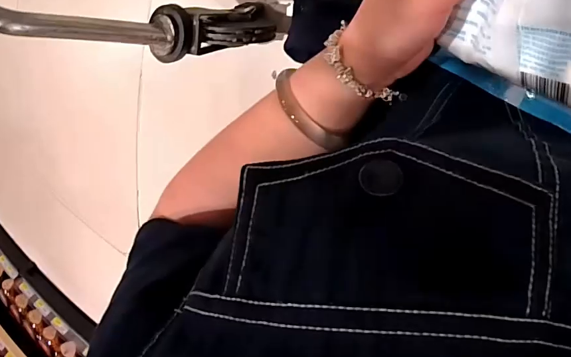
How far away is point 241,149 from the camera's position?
0.863 ft

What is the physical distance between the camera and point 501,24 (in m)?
0.180

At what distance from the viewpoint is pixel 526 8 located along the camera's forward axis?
0.522 feet

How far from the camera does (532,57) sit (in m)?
0.182
